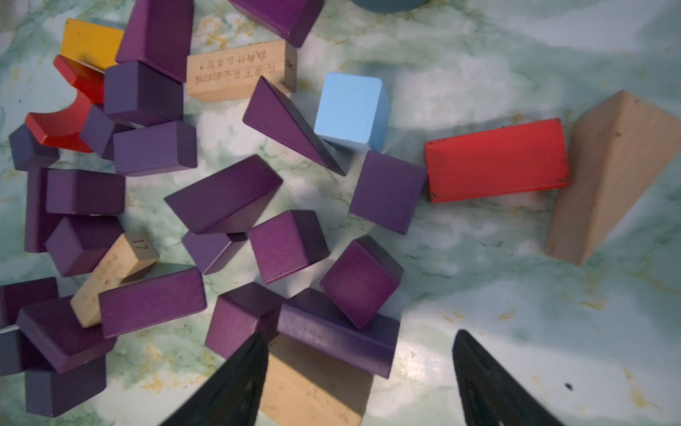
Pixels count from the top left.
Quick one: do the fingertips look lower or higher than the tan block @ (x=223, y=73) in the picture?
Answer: lower
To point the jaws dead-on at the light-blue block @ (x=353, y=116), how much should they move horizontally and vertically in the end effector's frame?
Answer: 0.1 inches to the left; 2.9 inches up
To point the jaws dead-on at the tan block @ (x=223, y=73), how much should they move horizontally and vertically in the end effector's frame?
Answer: 3.4 inches to the left; 3.6 inches up
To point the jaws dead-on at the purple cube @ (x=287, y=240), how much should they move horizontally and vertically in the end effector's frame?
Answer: 1.4 inches to the left; 0.7 inches up
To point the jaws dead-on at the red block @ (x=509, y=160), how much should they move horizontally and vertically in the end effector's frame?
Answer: 2.9 inches to the right; 2.2 inches up
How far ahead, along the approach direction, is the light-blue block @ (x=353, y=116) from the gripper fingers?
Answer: 2.5 inches
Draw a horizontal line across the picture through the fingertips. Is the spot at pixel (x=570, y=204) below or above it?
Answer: above
